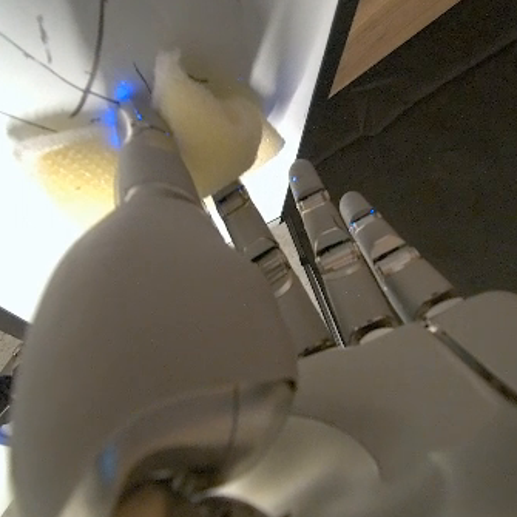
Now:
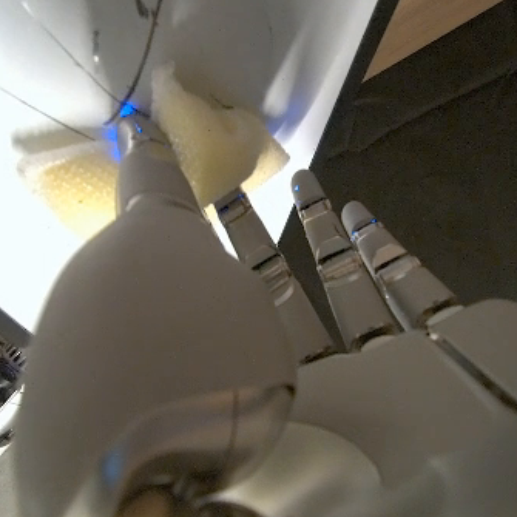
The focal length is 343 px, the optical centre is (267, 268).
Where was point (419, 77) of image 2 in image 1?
[429, 53]
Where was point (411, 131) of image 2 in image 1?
[425, 109]
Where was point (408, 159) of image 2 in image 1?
[424, 137]
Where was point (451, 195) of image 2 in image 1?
[472, 168]
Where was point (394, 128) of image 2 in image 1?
[408, 108]
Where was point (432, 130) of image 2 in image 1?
[447, 104]
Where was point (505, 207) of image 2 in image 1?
out of view
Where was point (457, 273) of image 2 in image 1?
[485, 248]
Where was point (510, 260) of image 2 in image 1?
out of view
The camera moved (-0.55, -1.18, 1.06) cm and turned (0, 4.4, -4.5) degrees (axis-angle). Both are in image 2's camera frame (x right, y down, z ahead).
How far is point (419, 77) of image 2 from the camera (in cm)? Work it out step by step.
Same point in image 1: (429, 53)
Lens distortion: small, but non-square pixels can throw off triangulation
Depth by eye ≈ 52.5 cm
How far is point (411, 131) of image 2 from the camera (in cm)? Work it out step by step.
Same point in image 1: (425, 109)
Lens distortion: small, but non-square pixels can throw off triangulation
Depth by eye ≈ 56.0 cm
